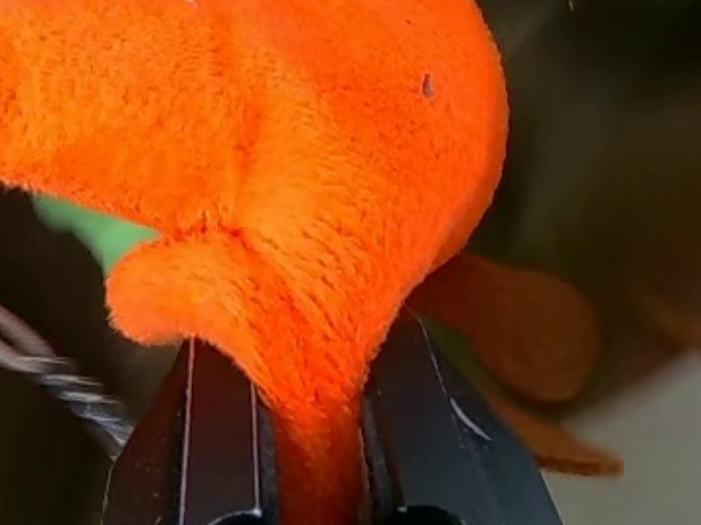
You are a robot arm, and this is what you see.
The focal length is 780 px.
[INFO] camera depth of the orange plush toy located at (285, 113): 3 inches
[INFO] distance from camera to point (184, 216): 3 inches
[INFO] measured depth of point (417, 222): 3 inches
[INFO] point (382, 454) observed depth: 3 inches
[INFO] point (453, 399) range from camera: 3 inches
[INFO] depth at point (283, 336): 3 inches
